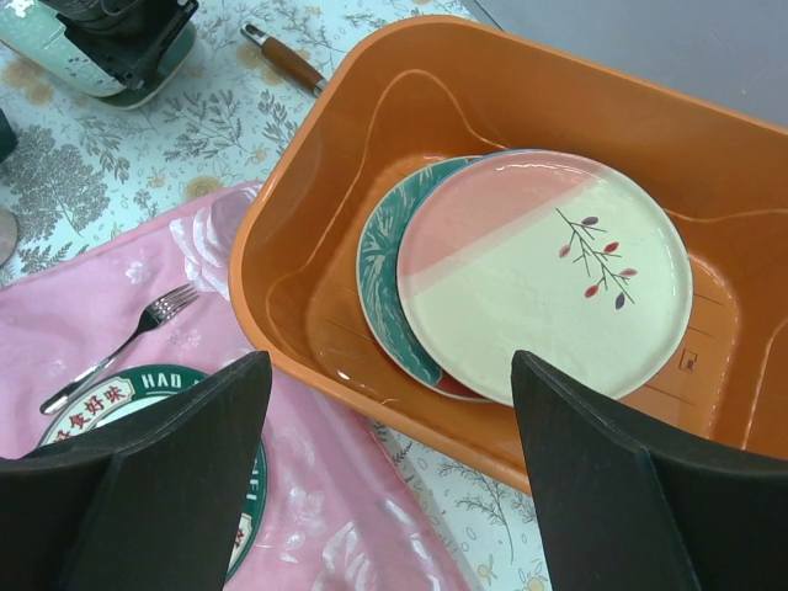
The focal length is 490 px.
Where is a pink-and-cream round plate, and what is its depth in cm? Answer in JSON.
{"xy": [537, 251], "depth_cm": 36.6}
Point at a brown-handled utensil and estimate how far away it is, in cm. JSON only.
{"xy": [280, 56], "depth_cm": 51.4}
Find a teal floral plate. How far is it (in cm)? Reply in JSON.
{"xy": [382, 234], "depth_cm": 41.0}
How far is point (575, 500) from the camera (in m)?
0.097
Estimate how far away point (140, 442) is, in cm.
7.9
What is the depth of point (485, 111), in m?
0.401
